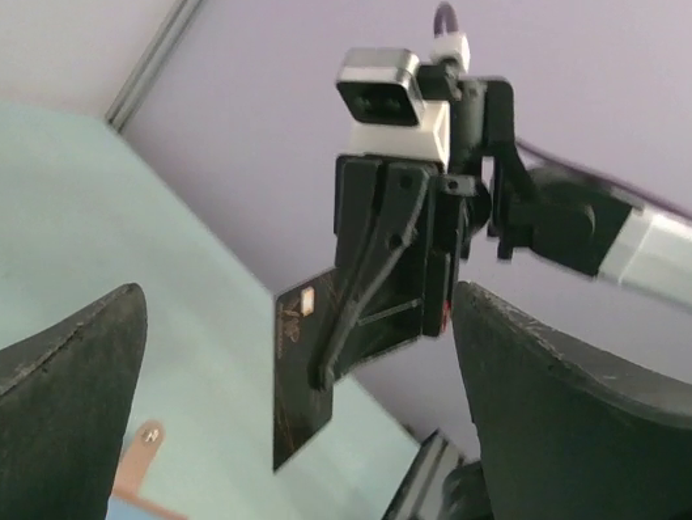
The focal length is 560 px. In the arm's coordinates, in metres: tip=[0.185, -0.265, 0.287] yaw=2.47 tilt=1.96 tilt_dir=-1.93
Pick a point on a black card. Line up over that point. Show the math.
Black card: at (302, 373)
Spot straight below the gripper: below the image
Offset right in the image ≈ 0.051 m
Offset up in the image ≈ 0.083 m
Image right, in the arm's axes = (cos(yaw), sin(yaw)) = (cos(2.47), sin(2.47)) = (-0.783, 0.622)
Image up, in the arm's axes = (-sin(yaw), cos(yaw)) = (-0.622, -0.783)
Move = offset right × image right + offset up × image up = 0.051 × (-0.783, 0.622) + 0.083 × (-0.622, -0.783) = (-0.092, -0.033) m
Goal = tip + move = (0.185, -0.265) + (-0.092, -0.033) = (0.093, -0.298) m
Length of the move = √((-0.092)² + (-0.033)²) = 0.098 m
Already lined up (within 0.02 m)? 0.098 ≥ 0.02, so no
